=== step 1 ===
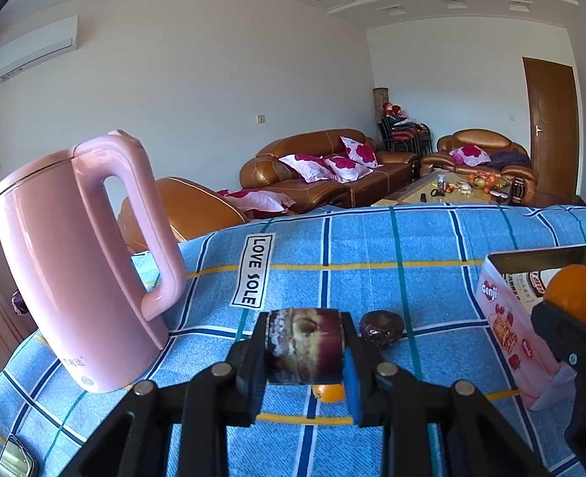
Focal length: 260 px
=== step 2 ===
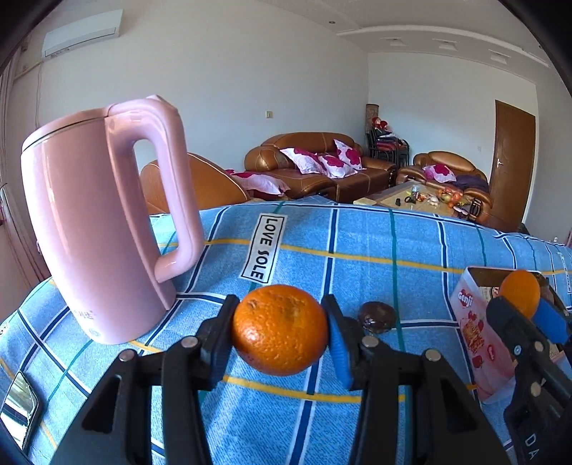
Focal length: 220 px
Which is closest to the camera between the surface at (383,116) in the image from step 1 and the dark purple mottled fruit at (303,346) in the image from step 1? The dark purple mottled fruit at (303,346) in the image from step 1 is nearer the lens.
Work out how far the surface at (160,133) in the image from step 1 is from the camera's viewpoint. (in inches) Roughly 71.8 inches from the viewpoint.
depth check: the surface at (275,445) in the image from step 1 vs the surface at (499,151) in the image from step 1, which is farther The surface at (499,151) in the image from step 1 is further.
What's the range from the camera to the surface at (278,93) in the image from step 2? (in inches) The surface at (278,93) in the image from step 2 sits about 88.0 inches away.
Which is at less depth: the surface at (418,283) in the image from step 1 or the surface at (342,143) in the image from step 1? The surface at (418,283) in the image from step 1 is in front.
